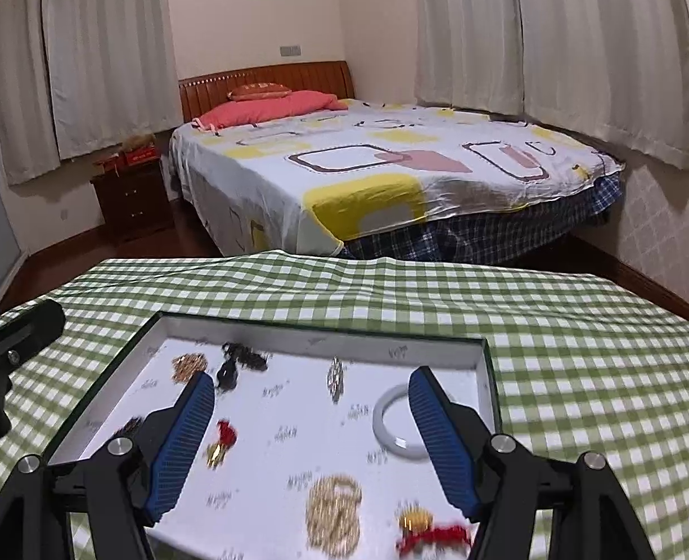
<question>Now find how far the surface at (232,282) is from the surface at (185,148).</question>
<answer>146.3 cm</answer>
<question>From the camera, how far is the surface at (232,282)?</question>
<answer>43.3 cm</answer>
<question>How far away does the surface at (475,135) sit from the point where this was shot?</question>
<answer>101.1 cm</answer>
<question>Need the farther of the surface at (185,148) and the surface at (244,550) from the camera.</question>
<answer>The surface at (185,148)</answer>
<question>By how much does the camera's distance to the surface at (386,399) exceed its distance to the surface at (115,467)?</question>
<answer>20.4 cm</answer>
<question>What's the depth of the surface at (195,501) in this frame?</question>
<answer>18.6 cm</answer>
